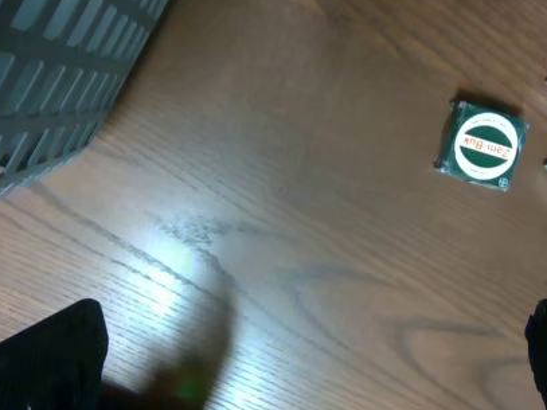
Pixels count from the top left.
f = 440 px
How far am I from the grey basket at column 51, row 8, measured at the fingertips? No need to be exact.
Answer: approximately 16 centimetres
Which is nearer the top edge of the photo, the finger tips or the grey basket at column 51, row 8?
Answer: the grey basket at column 51, row 8
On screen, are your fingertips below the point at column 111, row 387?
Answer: no
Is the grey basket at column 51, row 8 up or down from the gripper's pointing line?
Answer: up
